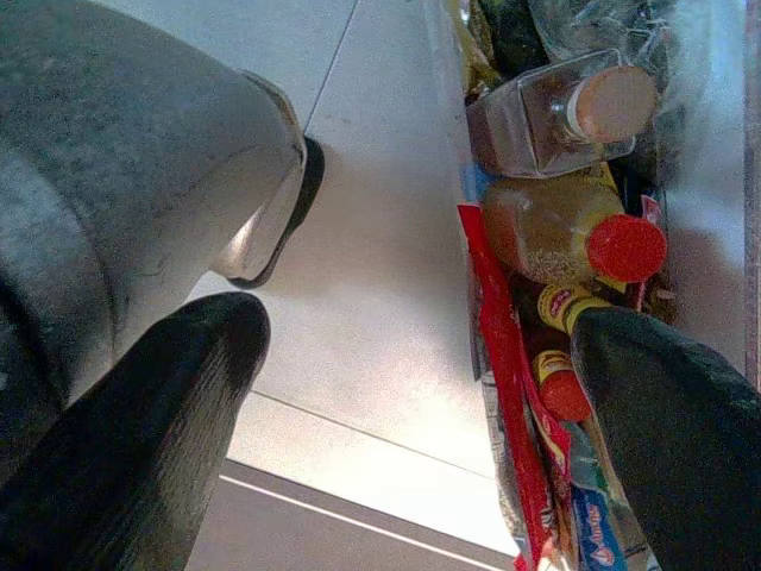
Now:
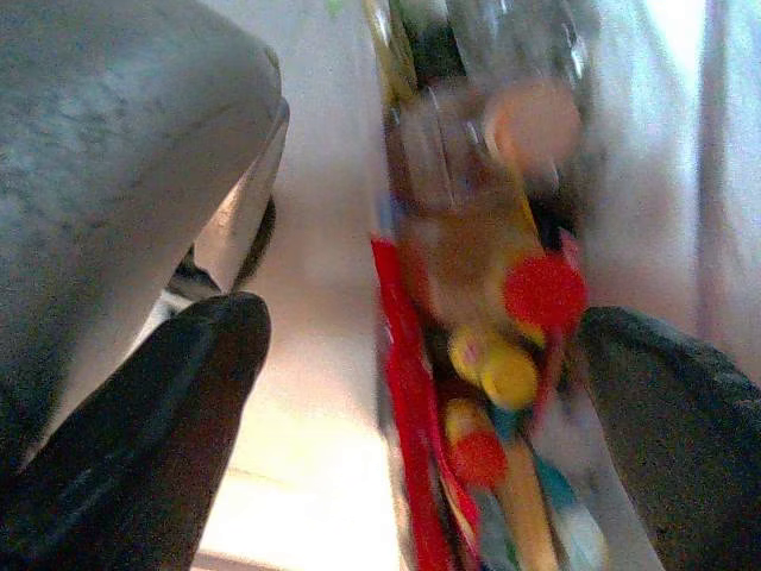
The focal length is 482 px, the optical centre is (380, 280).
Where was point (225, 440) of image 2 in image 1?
on the gripper
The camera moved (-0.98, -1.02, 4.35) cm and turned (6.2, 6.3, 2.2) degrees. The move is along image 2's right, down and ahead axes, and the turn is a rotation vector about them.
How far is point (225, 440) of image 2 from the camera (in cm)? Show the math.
Same point in image 1: it moves with the camera, so can't triangulate
Depth ≈ 7.9 cm
